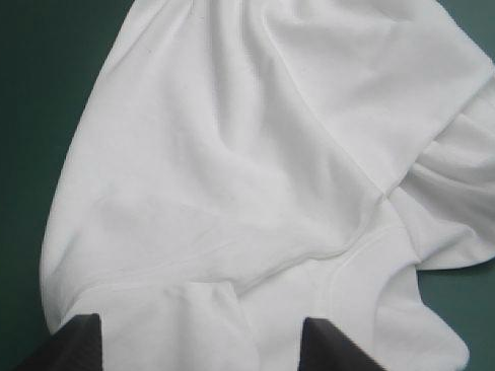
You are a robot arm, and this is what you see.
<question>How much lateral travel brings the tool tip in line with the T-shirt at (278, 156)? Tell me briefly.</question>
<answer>Looks like 4.8 cm right.</answer>
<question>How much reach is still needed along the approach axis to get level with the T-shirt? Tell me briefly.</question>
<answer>Still 18.9 cm.</answer>
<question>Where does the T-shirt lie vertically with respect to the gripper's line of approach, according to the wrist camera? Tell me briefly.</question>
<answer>Around 0.3 cm up, I think.</answer>
